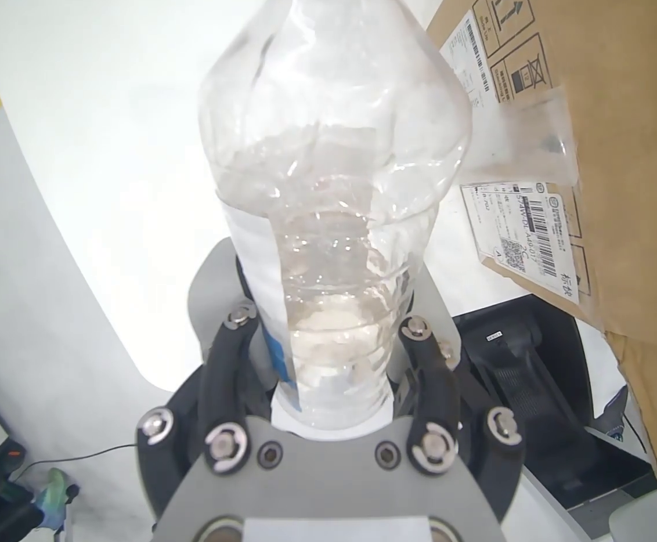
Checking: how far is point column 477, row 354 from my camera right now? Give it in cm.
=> 74.2 cm.
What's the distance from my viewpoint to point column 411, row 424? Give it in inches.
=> 2.6 in.
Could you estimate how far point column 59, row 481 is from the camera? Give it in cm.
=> 125.1 cm.
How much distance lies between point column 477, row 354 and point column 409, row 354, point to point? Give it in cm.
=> 78.3 cm.
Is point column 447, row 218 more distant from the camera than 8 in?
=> Yes.
